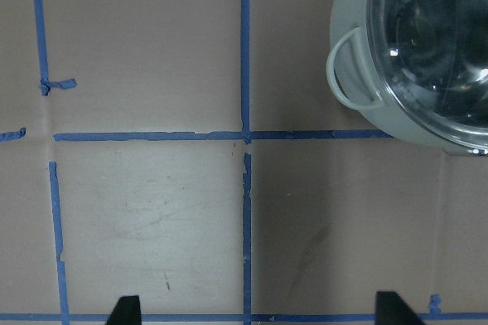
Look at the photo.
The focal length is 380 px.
Distance of the lid from the gripper fingertips in m? Format: JSON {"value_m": 0.371}
